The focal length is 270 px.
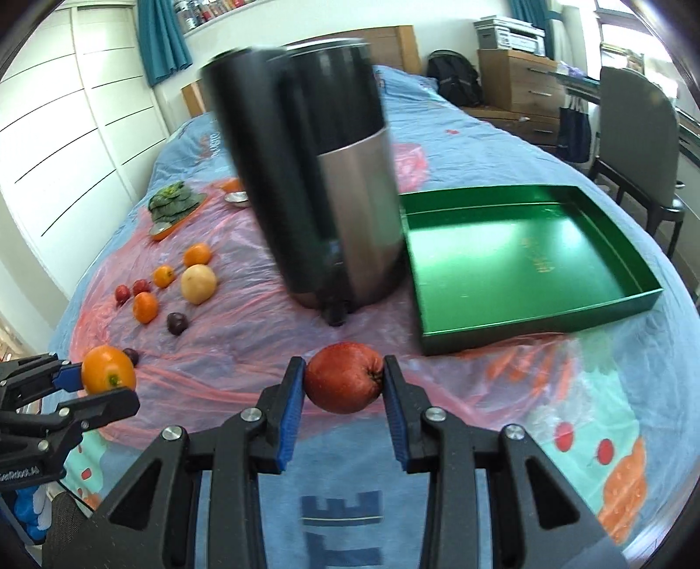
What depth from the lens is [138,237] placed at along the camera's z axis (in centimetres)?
55.7

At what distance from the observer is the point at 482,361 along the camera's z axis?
18.3 centimetres

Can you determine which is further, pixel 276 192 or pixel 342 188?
pixel 342 188

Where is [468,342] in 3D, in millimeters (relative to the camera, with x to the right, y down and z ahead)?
(98, 38, 190)

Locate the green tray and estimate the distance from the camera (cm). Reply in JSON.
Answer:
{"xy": [525, 267], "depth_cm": 24.0}

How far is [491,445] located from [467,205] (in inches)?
13.32

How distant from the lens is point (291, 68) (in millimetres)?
107

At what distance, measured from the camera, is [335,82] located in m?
0.128

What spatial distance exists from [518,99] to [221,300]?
71.21 inches

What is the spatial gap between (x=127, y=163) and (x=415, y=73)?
6.023 ft

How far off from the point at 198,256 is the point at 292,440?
0.360 metres

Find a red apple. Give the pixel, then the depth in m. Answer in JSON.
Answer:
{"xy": [344, 377], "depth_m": 0.100}

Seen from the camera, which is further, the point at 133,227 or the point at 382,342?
the point at 133,227

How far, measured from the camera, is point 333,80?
5.00 inches

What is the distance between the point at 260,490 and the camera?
15.8 centimetres

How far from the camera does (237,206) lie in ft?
1.575

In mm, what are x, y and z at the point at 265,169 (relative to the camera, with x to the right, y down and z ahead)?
(-34, -56, 109)

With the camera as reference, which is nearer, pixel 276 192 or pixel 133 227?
pixel 276 192

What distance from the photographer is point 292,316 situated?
0.860ft
